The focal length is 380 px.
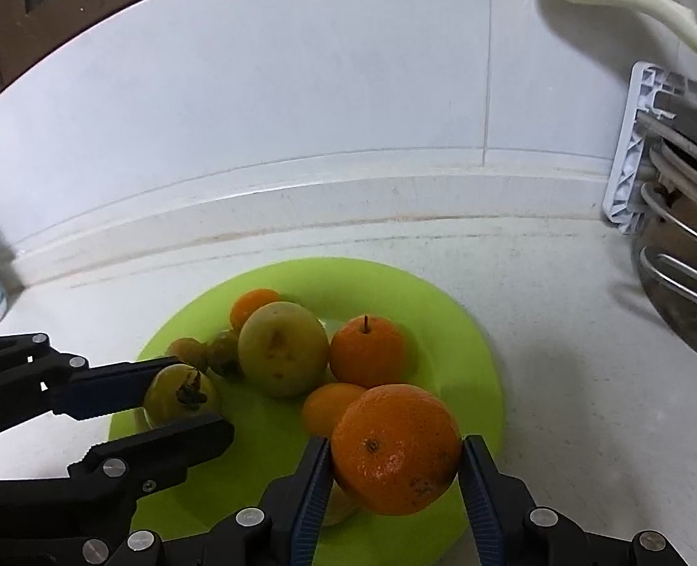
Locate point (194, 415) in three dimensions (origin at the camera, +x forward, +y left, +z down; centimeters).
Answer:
(11.9, 5.5, 4.4)

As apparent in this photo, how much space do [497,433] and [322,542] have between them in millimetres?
92

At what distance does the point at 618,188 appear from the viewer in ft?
0.88

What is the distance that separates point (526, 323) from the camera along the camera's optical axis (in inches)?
8.87

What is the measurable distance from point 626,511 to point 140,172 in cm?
44.9

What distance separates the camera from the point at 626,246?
0.918ft

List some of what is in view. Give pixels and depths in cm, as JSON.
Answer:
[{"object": "big orange", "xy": [395, 457], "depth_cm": 9.4}]

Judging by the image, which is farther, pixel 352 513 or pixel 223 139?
pixel 223 139

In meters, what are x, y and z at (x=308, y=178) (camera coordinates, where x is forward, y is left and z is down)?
(0.321, 0.036, -0.091)

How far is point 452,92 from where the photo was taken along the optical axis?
0.27m

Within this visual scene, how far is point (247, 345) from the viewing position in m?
0.18

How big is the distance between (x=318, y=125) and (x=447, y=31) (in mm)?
129

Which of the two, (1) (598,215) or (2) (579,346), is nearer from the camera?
(2) (579,346)

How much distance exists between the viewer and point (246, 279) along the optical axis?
26.3 cm

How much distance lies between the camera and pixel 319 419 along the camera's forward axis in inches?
6.26

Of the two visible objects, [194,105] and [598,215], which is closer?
[194,105]

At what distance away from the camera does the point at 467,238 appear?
30.5 centimetres

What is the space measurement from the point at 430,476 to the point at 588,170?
329mm
